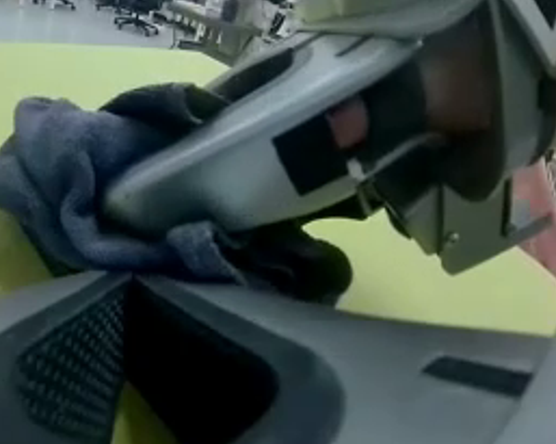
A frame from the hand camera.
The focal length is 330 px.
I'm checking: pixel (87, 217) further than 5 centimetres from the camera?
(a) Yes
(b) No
a
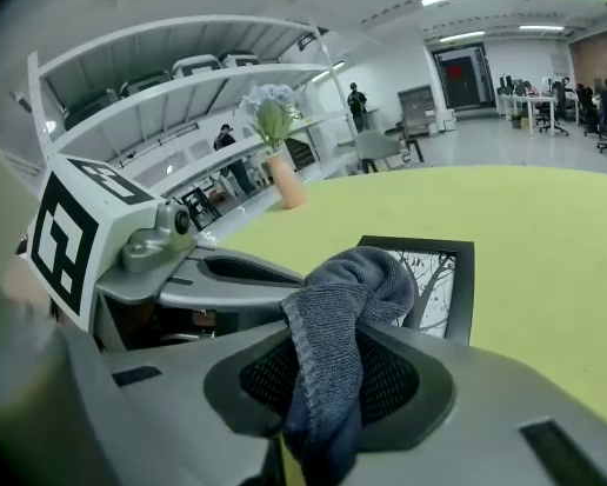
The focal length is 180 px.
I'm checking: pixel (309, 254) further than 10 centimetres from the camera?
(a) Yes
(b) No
a
